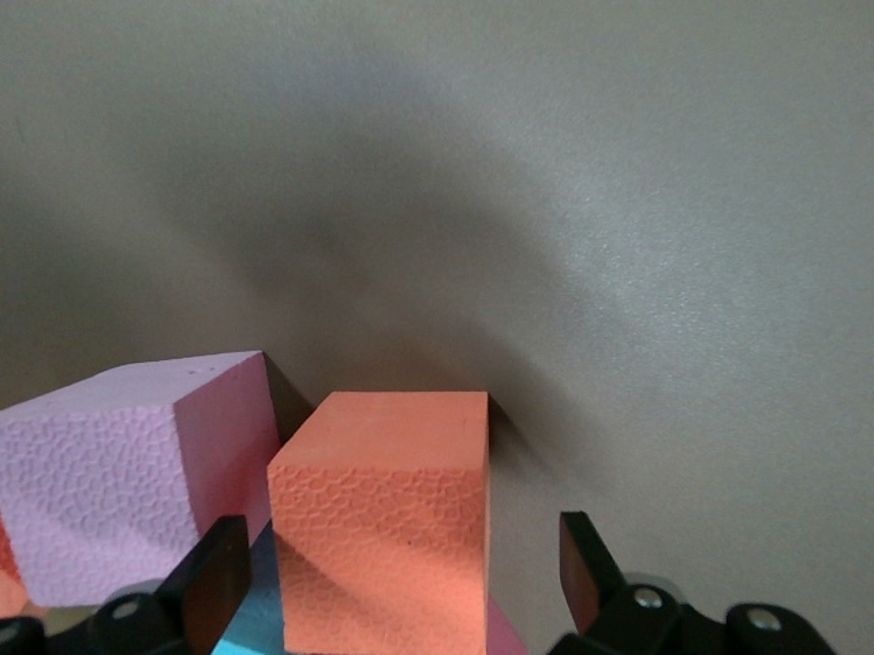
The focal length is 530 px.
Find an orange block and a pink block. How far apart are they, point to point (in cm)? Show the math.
Orange block: pixel (380, 481), depth ~ 13.1 cm
Pink block: pixel (123, 463), depth ~ 14.2 cm
Offset across the image ~ 7.1 cm
Depth offset = 14.2 - 13.1 = 1.1 cm
Straight-line distance = sqrt(offset across the image**2 + depth offset**2) = sqrt(7.1**2 + 1.1**2) = 7.2 cm
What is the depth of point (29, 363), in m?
0.211
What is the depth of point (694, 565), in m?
0.197
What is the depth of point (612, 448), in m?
0.191
